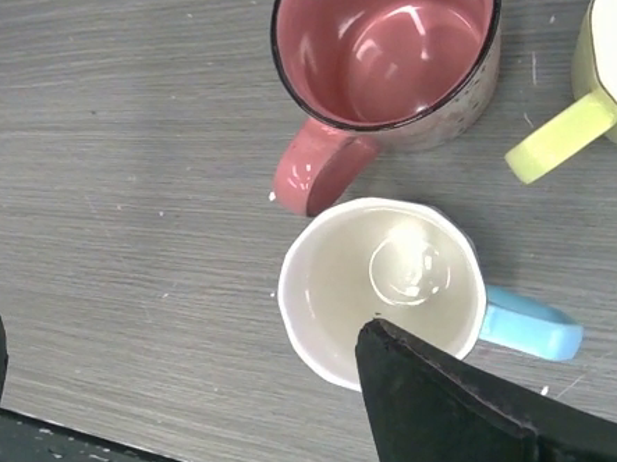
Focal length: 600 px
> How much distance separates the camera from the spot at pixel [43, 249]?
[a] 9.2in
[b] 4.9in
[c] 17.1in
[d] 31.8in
[c]
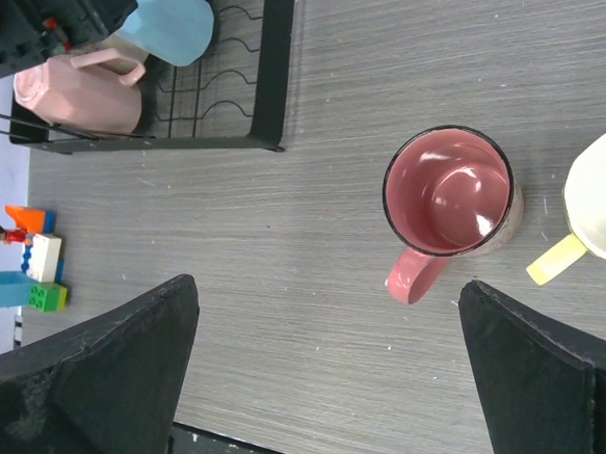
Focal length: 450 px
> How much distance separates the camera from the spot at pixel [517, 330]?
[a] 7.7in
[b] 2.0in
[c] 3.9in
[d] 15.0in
[c]
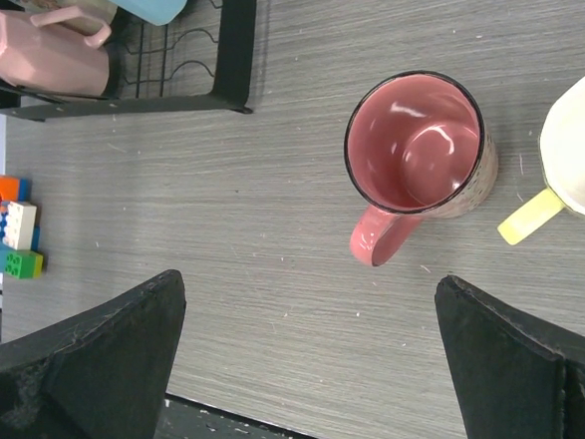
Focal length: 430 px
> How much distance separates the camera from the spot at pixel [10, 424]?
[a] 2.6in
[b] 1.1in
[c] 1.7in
[a]
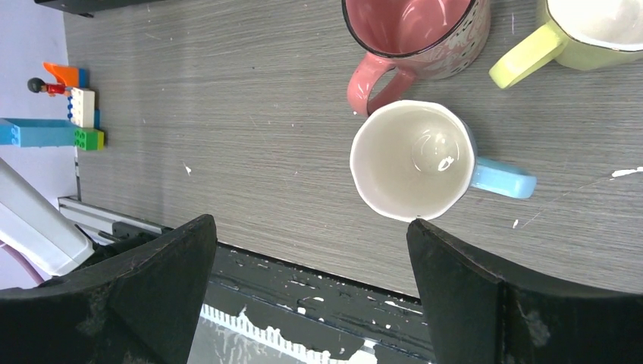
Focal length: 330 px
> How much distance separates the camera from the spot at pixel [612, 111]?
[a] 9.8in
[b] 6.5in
[a]
